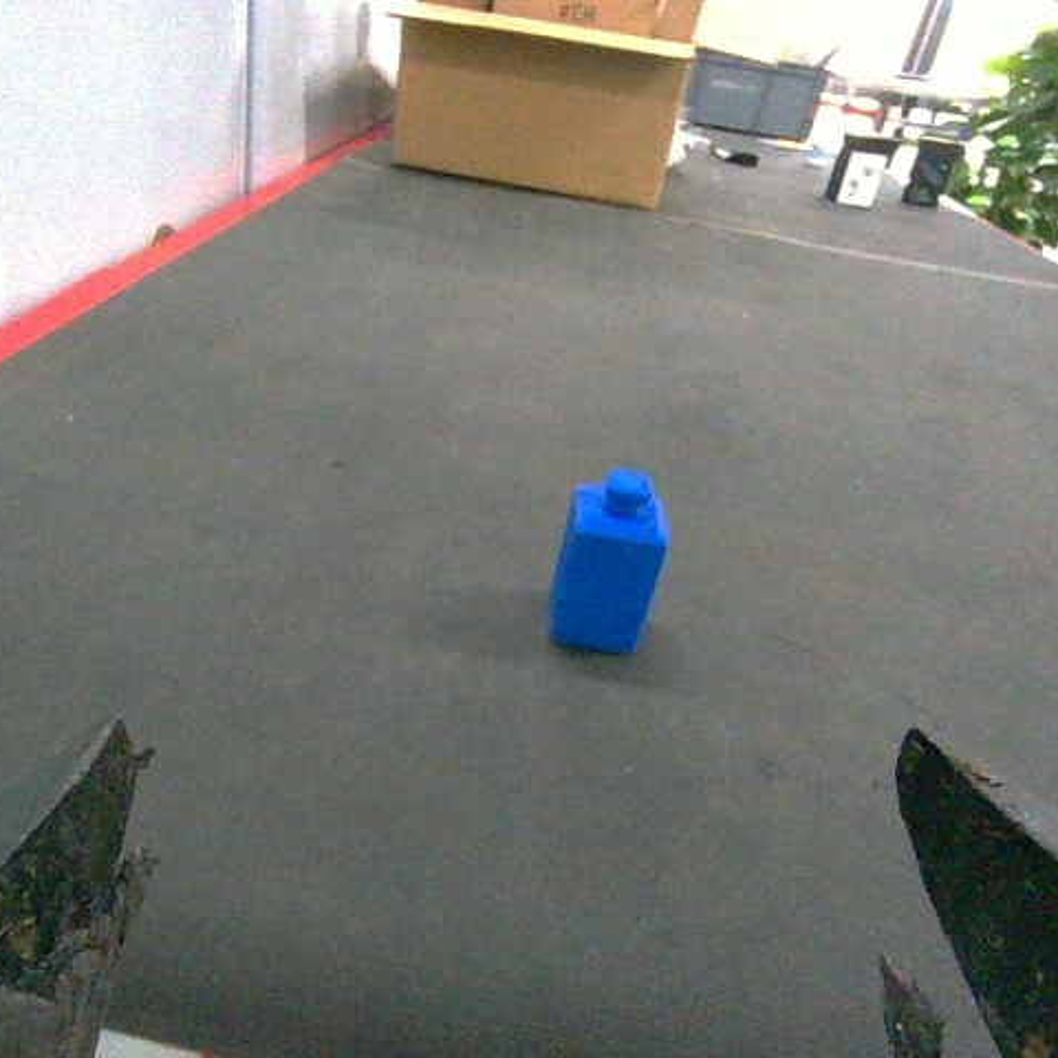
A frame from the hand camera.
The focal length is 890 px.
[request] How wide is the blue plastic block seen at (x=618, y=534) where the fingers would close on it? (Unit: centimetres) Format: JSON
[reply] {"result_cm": 5.0}
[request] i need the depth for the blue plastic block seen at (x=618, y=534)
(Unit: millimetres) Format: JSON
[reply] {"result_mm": 425}
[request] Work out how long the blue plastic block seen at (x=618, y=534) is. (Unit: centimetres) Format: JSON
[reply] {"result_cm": 9.4}
